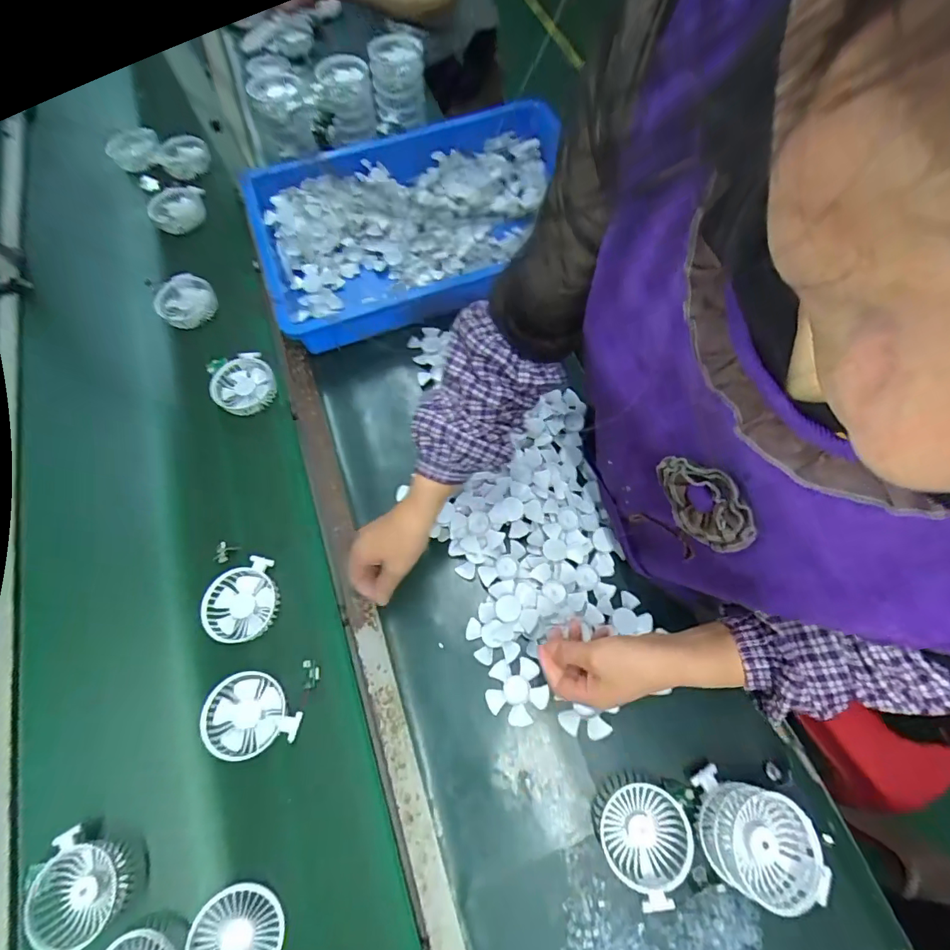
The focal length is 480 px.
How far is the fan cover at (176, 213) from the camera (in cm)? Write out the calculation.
Opposite edges: (147, 210), (207, 210)
Real size ≈ 11.1 cm
Size in the image = 207 − 147 = 60 px
Distance from the camera = focal length × real size / size in the image = 480 × 11.1 / 60 = 88.8 cm
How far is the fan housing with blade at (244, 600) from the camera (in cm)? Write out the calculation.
Opposite edges: (250, 556), (250, 641)
Real size ≈ 10.6 cm
Size in the image = 641 − 556 = 85 px
Distance from the camera = focal length × real size / size in the image = 480 × 10.6 / 85 = 59.9 cm
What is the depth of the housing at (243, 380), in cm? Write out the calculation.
Opposite edges: (208, 385), (277, 384)
Real size ≈ 10.5 cm
Size in the image = √((277 − 208)² + (385 − 384)²) = 69 px
Distance from the camera = focal length × real size / size in the image = 480 × 10.5 / 69 = 73.0 cm
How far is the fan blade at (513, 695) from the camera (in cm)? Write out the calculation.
Opposite edges: (520, 656), (520, 727)
Real size ≈ 8.3 cm
Size in the image = 727 − 656 = 71 px
Distance from the camera = focal length × real size / size in the image = 480 × 8.3 / 71 = 56.1 cm
